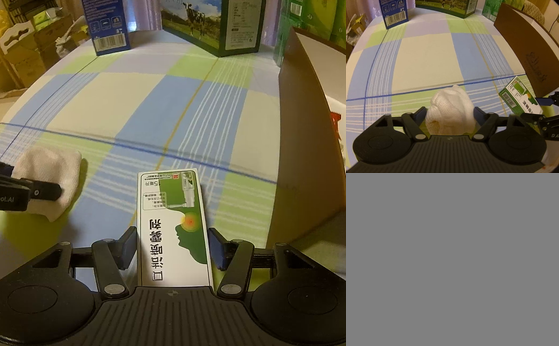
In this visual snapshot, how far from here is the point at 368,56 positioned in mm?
203

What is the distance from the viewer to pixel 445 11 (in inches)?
13.27

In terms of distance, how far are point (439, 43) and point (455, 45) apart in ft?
0.137

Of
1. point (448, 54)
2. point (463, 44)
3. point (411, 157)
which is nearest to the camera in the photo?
point (411, 157)

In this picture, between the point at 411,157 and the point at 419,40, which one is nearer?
the point at 411,157

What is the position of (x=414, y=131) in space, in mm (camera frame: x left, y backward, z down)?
(27, -66, 36)

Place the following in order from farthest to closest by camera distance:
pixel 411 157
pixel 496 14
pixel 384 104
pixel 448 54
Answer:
pixel 496 14 → pixel 448 54 → pixel 384 104 → pixel 411 157

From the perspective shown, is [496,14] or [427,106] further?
[496,14]

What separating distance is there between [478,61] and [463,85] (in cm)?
7.9

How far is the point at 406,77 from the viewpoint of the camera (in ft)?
0.622

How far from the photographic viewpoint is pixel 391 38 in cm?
24.2

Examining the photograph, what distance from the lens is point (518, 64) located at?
24.7cm

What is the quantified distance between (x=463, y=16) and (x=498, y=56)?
21.9cm

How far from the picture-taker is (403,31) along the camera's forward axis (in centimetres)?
26.1

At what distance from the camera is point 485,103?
180mm

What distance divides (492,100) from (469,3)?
355 mm

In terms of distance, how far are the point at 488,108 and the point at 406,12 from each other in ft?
1.277

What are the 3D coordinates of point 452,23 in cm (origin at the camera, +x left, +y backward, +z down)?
(-0.9, -30.5, -21.9)

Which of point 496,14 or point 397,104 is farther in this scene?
point 496,14

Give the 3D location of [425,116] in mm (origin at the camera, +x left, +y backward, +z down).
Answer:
(32, -124, 42)

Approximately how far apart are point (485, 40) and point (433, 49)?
0.539 ft

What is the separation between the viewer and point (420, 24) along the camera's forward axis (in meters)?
0.286

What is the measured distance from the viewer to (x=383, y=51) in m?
0.216
